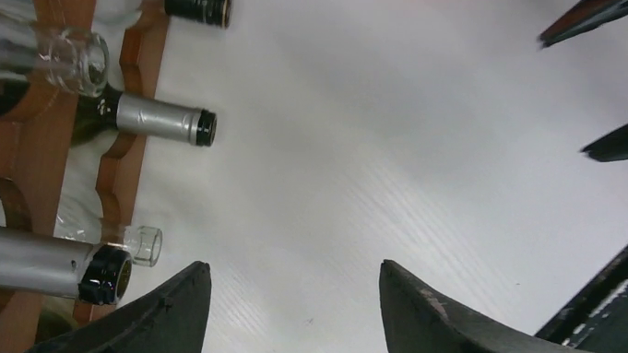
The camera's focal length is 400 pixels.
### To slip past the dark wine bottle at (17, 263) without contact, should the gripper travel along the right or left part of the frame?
right

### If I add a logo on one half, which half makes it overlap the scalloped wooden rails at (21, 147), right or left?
left

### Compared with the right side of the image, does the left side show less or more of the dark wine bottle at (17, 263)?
more

